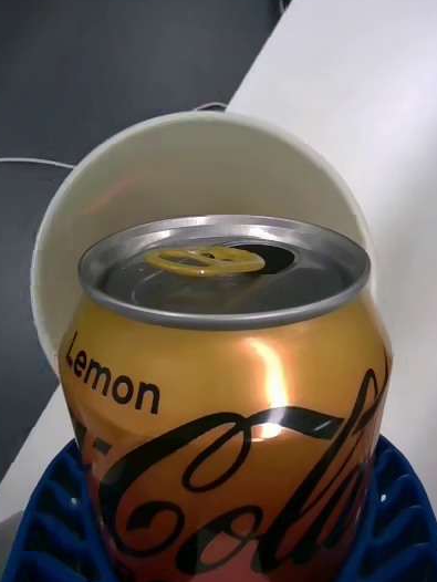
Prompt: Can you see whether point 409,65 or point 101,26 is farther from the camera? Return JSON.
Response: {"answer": "point 101,26"}

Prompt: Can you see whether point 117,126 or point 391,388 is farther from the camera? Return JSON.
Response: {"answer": "point 117,126"}

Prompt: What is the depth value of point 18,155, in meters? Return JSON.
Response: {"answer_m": 1.28}

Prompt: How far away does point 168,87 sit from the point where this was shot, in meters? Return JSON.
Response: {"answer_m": 1.32}

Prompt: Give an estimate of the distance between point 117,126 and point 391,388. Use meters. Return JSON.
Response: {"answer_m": 1.12}

